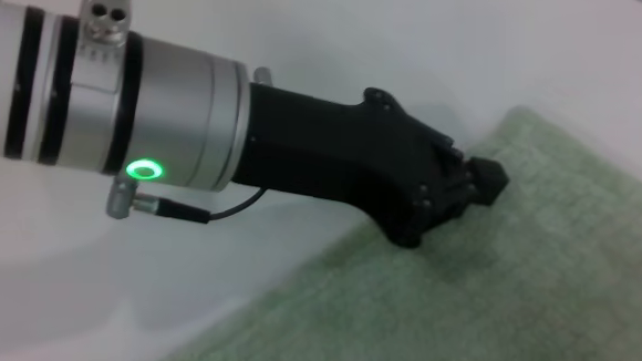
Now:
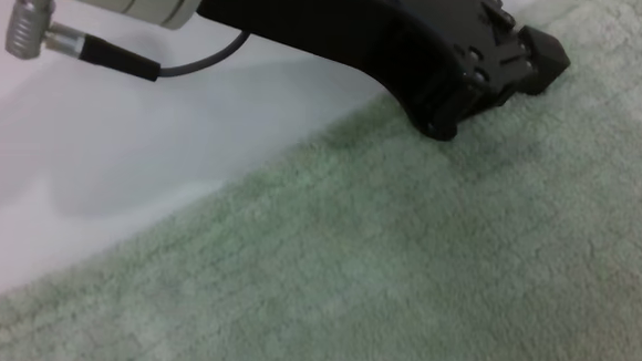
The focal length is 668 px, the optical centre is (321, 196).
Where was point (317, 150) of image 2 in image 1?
[317, 268]
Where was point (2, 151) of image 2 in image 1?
[88, 285]
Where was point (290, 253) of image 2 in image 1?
[301, 347]
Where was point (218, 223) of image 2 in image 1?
[248, 328]
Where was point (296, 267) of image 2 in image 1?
[306, 357]
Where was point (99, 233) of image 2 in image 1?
[162, 342]
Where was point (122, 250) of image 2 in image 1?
[180, 354]
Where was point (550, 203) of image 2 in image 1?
[486, 297]
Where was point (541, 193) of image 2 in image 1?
[480, 290]
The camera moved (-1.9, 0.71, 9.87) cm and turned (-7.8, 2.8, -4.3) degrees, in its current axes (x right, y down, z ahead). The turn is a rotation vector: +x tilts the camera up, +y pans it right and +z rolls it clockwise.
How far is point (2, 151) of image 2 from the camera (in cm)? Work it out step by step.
Match in image 1: (88, 285)
Lens distortion: small
Without the rotation = (88, 285) rotated by (7.8, -2.8, 4.3) degrees = (50, 175)
Disparity in x = 50 − 2 = 48 px
Pixels from centre = 50 − 321 = -271 px
Depth = (focal length × move right − pixels from centre × move ahead) / disparity = (668 × (-1.9) − (-271) × 9.87) / 48 = (-1269.2 − (-2674.77)) / 48 = 1405.57 / 48 = 29.3 cm
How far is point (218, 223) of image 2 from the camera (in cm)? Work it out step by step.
Match in image 1: (248, 328)
Lens distortion: small
Without the rotation = (248, 328) rotated by (7.8, -2.8, 4.3) degrees = (210, 229)
Disparity in x = 210 − 218 = -8 px, too small to triangulate
Depth by eye ≈ 25.4 cm
